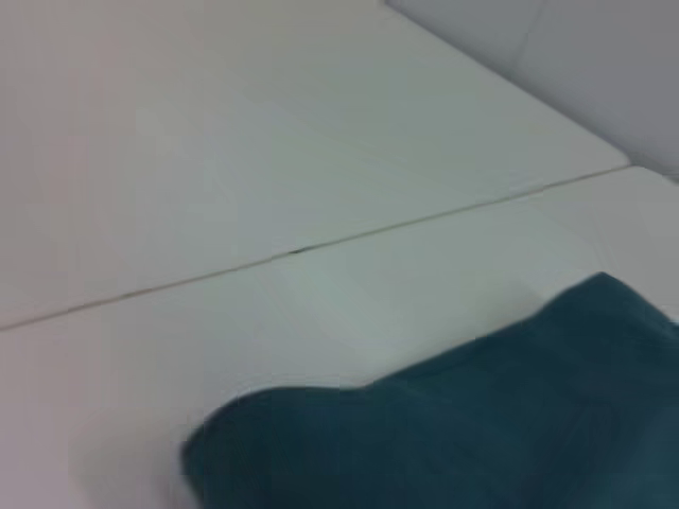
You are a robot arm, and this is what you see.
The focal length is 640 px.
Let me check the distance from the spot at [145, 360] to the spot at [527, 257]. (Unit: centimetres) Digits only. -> 28.7
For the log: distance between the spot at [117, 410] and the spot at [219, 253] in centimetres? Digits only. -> 12.2
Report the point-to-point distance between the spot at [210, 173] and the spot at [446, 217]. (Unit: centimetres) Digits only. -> 17.3
